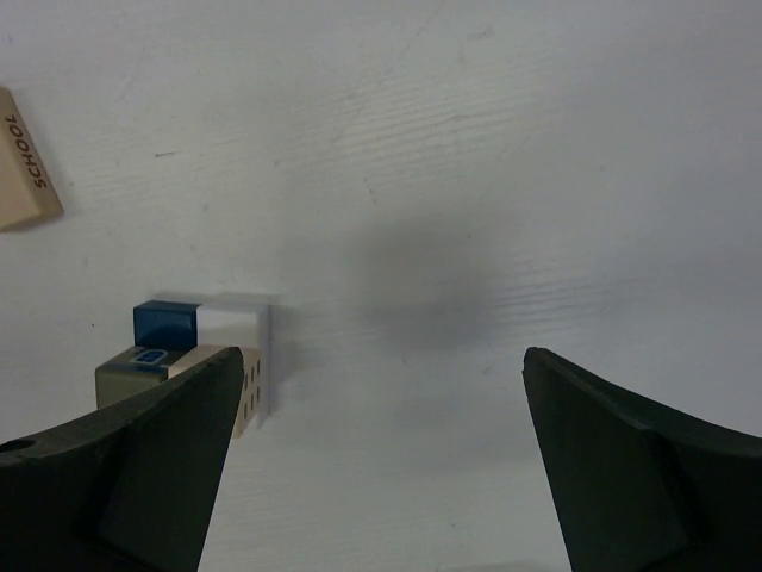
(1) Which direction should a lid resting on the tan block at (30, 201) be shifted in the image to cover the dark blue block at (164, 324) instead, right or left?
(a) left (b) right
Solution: b
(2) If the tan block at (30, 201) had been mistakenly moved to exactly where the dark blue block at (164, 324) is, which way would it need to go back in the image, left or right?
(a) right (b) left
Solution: b
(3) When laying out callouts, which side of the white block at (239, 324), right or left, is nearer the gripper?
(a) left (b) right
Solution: b
